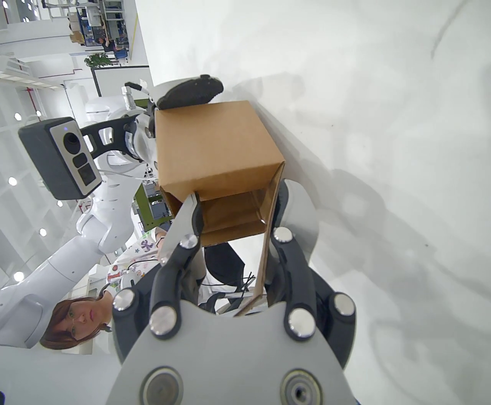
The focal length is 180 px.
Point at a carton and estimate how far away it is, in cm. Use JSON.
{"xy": [214, 146], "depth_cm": 12.4}
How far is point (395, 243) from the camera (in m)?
0.094
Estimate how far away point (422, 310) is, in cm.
8.9
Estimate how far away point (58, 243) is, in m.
4.839
